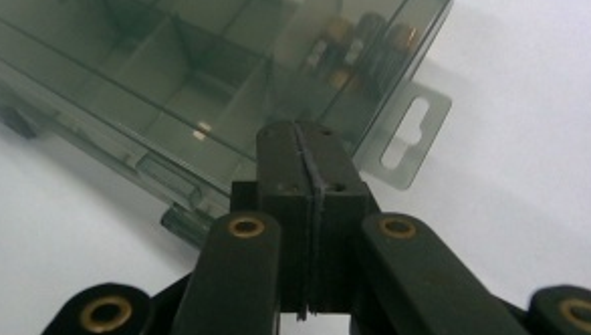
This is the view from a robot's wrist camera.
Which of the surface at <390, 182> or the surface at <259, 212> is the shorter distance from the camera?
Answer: surface at <259, 212>
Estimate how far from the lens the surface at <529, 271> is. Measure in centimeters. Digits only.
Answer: 17.8
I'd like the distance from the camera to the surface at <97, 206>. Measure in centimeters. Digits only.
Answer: 19.2
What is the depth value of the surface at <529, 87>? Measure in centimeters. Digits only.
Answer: 20.8
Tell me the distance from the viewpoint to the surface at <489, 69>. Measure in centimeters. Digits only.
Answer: 21.2
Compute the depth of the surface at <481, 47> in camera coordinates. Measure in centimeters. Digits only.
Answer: 21.7
